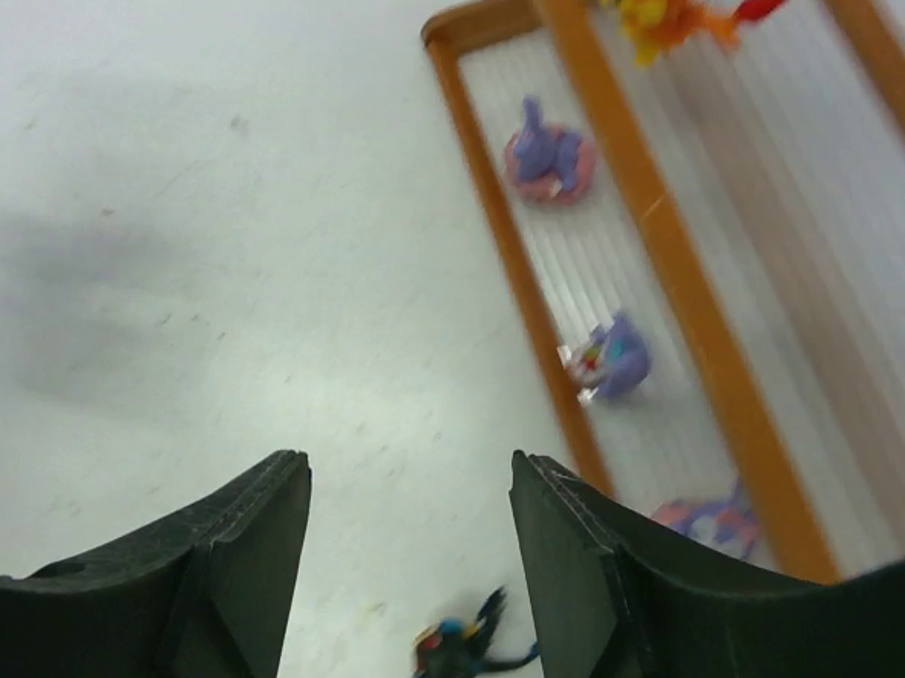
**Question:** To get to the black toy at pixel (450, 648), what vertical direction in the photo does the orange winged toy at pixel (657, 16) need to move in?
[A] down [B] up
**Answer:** [A]

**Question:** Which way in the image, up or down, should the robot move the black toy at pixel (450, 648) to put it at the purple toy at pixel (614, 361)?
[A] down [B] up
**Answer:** [B]

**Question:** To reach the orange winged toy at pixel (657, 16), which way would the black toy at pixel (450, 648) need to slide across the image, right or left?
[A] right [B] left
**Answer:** [A]

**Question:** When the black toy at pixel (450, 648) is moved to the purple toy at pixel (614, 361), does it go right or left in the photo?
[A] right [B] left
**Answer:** [A]

